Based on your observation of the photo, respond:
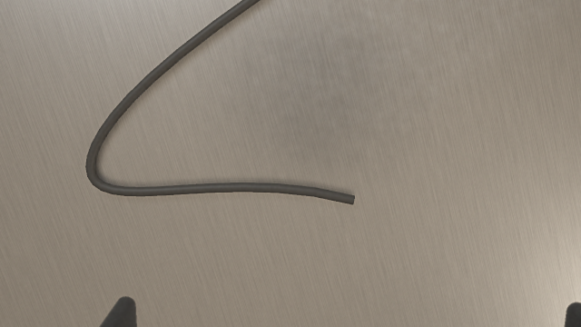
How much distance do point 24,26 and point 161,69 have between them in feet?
0.28

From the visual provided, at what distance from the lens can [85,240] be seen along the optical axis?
34.2cm

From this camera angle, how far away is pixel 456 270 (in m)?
0.34

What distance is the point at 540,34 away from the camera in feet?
1.01

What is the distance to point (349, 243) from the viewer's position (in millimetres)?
337

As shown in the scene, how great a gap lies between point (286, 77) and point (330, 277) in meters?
0.13

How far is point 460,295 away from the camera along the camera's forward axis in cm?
34.2

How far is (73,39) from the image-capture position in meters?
0.32

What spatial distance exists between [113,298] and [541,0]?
32.3 centimetres

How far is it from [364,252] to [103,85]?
193 mm

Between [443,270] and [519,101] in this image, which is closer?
[519,101]

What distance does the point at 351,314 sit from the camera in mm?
346

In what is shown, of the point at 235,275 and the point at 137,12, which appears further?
the point at 235,275

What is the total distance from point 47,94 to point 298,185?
0.539 feet

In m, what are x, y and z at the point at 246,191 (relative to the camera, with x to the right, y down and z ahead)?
(-0.027, 0.017, 0.327)

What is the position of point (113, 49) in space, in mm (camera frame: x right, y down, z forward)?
(-107, -69, 318)

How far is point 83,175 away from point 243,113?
110 millimetres

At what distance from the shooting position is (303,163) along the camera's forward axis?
32.8 centimetres

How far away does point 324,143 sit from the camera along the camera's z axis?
1.067 ft

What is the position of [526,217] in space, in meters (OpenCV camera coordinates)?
(0.148, 0.034, 0.331)
